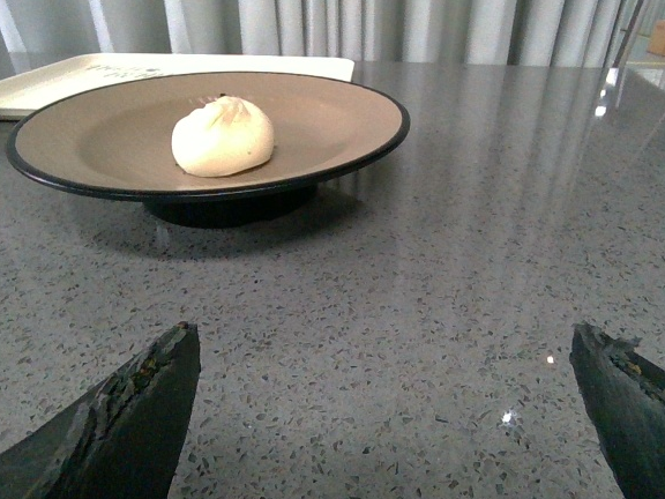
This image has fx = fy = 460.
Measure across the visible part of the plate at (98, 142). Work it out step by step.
Physical span ≈ 20.6 cm
Edge pixels: (8, 147), (409, 126)
Span in pixels = √((409 − 8)² + (147 − 126)²) = 402 px
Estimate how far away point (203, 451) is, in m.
0.140
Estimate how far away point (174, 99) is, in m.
0.343
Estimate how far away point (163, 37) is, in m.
0.734
